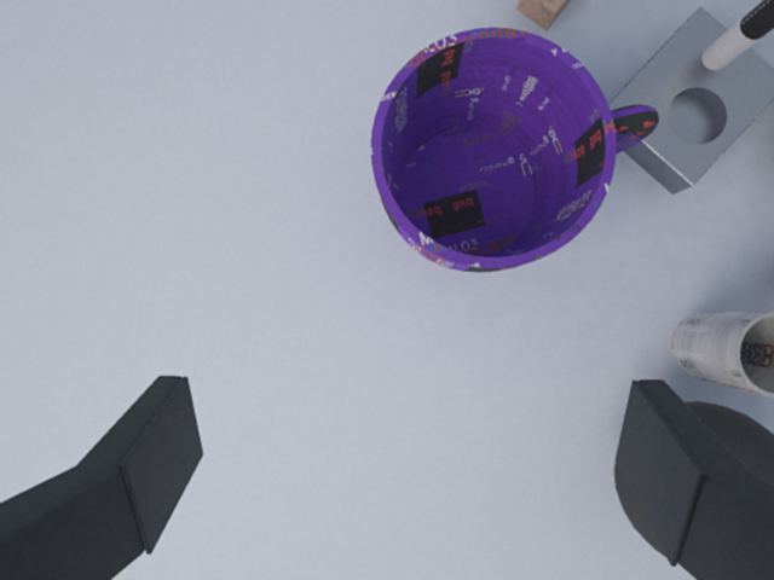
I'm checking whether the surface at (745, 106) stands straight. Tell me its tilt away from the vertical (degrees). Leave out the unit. 90
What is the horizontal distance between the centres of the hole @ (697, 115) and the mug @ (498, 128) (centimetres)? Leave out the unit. 10.7
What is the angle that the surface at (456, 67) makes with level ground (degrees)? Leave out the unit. 88
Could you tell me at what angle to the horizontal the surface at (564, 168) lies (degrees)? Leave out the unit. 84
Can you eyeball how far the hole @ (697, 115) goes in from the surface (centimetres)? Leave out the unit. 0.8
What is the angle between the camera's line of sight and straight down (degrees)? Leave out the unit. 3
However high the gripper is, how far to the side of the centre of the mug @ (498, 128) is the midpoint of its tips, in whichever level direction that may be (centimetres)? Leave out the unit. 8.8
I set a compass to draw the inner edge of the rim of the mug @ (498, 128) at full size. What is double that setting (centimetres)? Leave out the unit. 7.9
